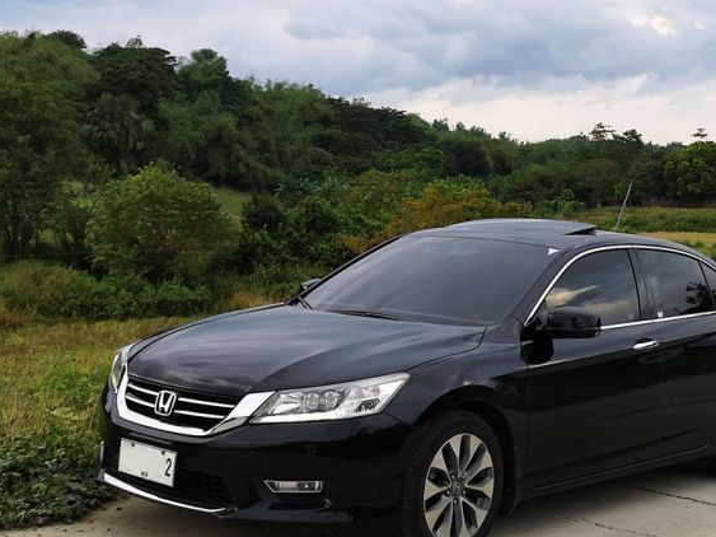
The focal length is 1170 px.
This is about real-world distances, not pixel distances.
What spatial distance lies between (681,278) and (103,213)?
2247 inches

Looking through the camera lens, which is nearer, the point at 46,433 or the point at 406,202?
the point at 46,433

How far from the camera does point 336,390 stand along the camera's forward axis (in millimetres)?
5211

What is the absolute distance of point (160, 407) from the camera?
5.47m

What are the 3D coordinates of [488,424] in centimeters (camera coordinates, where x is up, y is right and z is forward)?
(-76, 64, 572)

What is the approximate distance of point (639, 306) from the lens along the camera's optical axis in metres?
6.72

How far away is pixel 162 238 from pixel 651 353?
5441 cm

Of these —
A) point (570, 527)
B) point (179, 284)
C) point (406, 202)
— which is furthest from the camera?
point (179, 284)

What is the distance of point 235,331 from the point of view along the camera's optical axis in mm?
6011

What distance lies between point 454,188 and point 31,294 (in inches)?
908

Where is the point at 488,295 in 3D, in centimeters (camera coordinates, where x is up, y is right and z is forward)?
(-15, 70, 622)

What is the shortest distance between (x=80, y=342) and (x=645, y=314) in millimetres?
37458

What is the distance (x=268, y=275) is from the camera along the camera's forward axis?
199 feet

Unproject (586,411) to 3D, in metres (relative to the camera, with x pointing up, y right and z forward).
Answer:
(-0.75, 1.20, 6.13)

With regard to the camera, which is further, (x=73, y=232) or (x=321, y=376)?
(x=73, y=232)

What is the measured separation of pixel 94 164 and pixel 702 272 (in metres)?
72.2

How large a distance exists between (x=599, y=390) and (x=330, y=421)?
1770 mm

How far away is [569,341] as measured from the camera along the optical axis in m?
6.14

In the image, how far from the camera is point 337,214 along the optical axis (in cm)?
6338

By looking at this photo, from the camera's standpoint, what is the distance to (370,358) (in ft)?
17.7

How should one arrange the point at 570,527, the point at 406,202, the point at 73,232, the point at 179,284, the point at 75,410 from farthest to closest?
the point at 73,232 > the point at 179,284 > the point at 406,202 > the point at 75,410 > the point at 570,527

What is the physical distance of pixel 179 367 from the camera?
18.1ft

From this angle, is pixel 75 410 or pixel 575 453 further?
pixel 75 410
